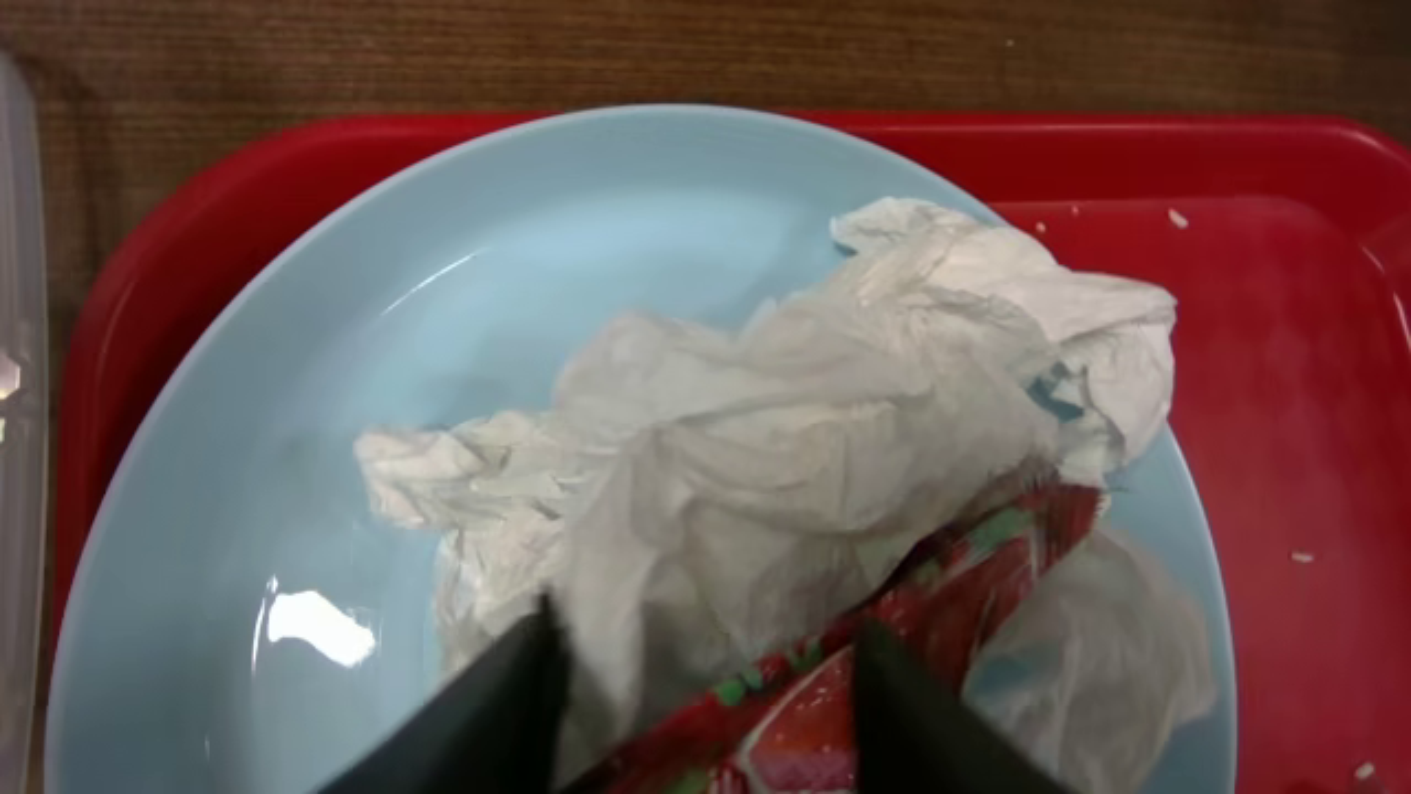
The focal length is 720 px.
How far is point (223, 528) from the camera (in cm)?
11.0
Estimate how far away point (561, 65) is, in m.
0.15
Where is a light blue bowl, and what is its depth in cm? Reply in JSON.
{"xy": [248, 642], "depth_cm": 10.9}
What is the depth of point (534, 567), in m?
0.10
